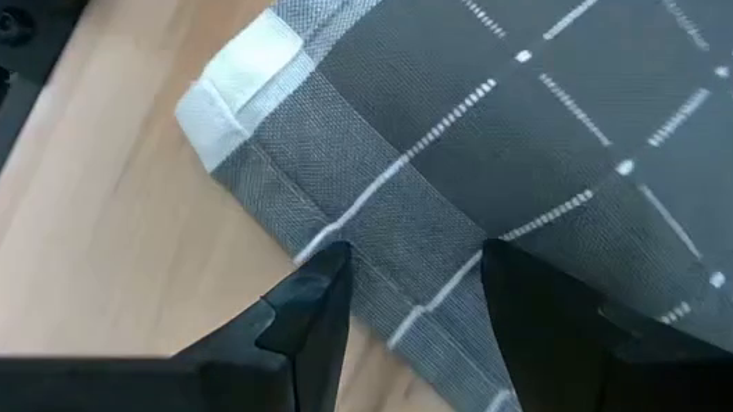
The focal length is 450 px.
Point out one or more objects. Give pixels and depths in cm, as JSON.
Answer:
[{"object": "hem", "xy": [347, 239], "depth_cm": 10.8}]

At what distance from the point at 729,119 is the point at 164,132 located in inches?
5.42

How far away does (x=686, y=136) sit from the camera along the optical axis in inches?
4.30

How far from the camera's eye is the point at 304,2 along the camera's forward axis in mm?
105

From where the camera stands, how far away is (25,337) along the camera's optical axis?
103 millimetres

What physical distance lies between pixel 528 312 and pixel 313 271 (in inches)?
1.62

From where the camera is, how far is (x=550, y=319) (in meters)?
0.08

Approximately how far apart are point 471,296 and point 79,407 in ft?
0.29

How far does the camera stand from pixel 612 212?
0.11 metres

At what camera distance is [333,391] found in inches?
3.86

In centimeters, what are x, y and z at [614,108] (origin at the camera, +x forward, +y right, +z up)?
(10.8, 6.0, 2.4)

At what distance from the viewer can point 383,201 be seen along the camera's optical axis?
0.11 m

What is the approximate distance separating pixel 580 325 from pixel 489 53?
6.6 centimetres

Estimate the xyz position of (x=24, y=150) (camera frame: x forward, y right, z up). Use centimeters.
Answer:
(10.1, -7.7, 1.2)

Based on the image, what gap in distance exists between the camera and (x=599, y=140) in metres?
0.11
